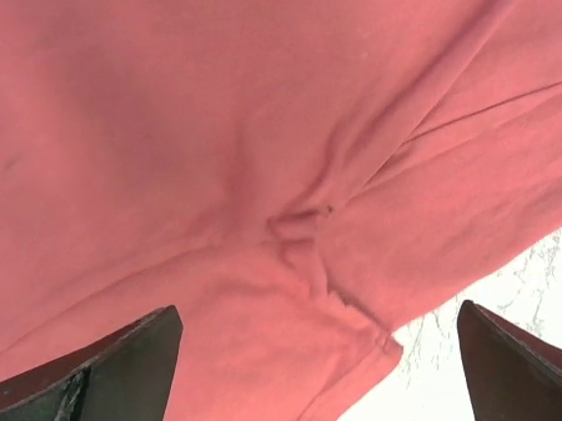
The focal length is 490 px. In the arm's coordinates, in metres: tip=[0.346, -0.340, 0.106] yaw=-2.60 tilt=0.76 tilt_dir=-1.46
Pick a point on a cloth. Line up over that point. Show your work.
Cloth: pixel (282, 148)
Where the gripper would land: (245, 260)
Gap right in the image ~ 0.019 m
Gap up in the image ~ 0.053 m
Image right, in the arm's axes = (cos(yaw), sin(yaw)) = (cos(-2.60), sin(-2.60)) = (-0.857, -0.516)
Image up, in the arm's axes = (-sin(yaw), cos(yaw)) = (0.516, -0.857)
Move = gap right * image right + gap up * image up = 0.019 * (-0.857, -0.516) + 0.053 * (0.516, -0.857) = (0.011, -0.055) m
Goal = tip + move = (0.346, -0.340) + (0.011, -0.055) = (0.357, -0.395) m
Distance to move = sqrt(0.011**2 + (-0.055)**2) = 0.056 m
Lined up already (within 0.02 m)? 0.056 >= 0.02, so no
